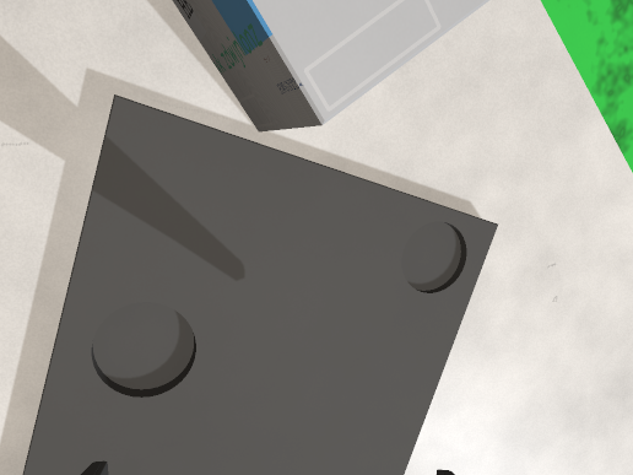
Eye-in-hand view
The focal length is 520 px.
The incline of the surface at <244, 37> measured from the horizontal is 90°.
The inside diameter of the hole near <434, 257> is 2.9 centimeters.
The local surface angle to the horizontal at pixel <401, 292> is 0°.
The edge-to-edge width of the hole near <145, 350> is 3.6 centimeters.
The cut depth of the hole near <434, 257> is 0.4 centimeters.
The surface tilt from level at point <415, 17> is 0°.
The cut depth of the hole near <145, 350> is 0.7 centimeters.
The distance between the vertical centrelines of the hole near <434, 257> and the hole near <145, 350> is 11.7 centimeters.
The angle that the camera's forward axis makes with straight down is 22°.
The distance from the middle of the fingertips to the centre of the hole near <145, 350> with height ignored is 4.2 centimeters.
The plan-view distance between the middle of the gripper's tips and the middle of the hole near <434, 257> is 9.4 centimeters.
